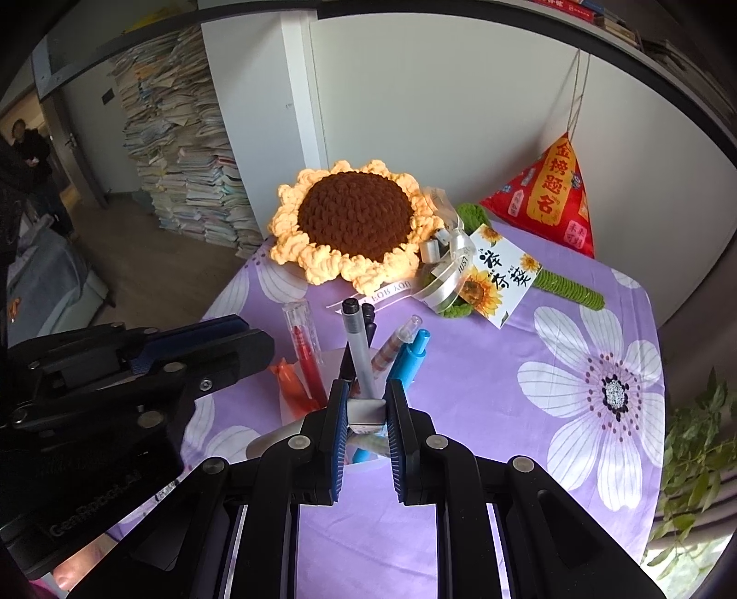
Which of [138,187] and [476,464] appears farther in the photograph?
[138,187]

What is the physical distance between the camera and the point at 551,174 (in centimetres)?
34.3

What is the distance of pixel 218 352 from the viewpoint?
3.81 inches

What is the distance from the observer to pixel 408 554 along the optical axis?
0.162 m

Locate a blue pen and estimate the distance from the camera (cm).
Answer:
(412, 357), 12.9 cm

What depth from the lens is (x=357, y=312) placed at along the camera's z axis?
12.7 centimetres

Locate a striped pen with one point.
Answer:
(392, 346)

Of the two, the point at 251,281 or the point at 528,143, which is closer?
the point at 251,281

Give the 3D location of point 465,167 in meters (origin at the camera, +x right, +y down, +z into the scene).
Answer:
(0.205, -0.302, 0.502)

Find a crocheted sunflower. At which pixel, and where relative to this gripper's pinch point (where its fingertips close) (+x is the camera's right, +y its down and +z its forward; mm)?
[355, 221], offset (-12, -130, 146)

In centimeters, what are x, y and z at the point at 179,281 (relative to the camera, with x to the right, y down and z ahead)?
(-83.1, -14.8, 106.8)

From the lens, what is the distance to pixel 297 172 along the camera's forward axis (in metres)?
0.600

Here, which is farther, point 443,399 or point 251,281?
point 251,281

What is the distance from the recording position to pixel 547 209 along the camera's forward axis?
35.7 centimetres

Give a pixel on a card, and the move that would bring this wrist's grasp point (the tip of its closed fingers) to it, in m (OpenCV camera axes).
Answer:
(500, 277), offset (0.142, -0.077, 0.147)

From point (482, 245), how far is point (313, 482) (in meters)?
0.298

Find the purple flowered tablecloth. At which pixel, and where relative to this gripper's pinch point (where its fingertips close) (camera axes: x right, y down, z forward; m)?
(484, 396), offset (0.106, 0.038, 0.106)

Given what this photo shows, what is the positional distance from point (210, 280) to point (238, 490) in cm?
118.5

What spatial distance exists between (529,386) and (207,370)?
26.4 cm

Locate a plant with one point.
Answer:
[691, 438]

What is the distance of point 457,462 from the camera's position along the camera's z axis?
0.223 ft

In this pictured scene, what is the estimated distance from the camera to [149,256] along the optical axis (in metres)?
1.191

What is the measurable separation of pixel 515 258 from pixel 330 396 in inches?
10.75
